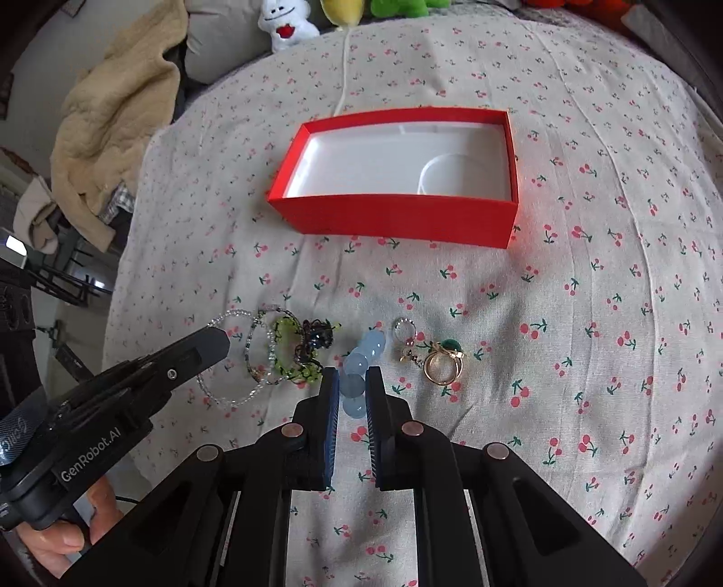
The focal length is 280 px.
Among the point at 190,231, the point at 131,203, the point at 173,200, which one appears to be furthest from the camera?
the point at 131,203

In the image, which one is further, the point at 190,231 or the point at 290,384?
the point at 190,231

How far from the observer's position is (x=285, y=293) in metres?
0.229

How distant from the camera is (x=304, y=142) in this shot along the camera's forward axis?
221mm

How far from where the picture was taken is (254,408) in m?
0.207

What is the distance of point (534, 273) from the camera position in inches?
6.30

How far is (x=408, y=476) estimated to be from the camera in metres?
0.065

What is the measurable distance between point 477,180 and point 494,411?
0.501 ft

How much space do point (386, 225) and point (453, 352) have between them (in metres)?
0.103

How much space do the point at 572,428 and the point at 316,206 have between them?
233 mm

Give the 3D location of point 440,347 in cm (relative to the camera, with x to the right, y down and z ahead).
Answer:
(5.4, 2.6, 16.6)

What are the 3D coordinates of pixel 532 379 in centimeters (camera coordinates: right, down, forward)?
(11.2, 4.7, 14.4)

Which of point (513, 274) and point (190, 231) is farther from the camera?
point (190, 231)

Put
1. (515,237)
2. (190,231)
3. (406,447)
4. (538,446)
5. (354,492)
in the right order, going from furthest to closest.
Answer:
1. (190,231)
2. (515,237)
3. (354,492)
4. (538,446)
5. (406,447)

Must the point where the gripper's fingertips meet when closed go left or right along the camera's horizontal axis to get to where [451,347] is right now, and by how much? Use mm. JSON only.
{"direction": "right", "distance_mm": 60}

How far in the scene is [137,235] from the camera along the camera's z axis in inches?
18.21

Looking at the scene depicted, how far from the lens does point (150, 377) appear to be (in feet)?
0.314

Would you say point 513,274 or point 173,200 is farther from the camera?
point 173,200

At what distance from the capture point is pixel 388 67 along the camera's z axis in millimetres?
265

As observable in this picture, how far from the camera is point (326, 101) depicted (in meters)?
0.299

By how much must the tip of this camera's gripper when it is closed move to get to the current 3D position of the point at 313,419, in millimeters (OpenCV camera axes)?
(-14, 1, -45)

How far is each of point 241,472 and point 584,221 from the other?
0.255 metres

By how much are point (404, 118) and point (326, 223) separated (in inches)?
4.39

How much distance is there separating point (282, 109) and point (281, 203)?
0.831 ft

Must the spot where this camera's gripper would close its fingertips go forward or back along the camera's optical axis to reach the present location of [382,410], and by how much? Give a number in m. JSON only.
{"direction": "back", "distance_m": 0.041}

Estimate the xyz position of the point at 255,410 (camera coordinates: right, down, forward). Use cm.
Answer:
(-8.0, 8.6, 20.6)

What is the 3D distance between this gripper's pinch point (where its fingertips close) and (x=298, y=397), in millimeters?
90
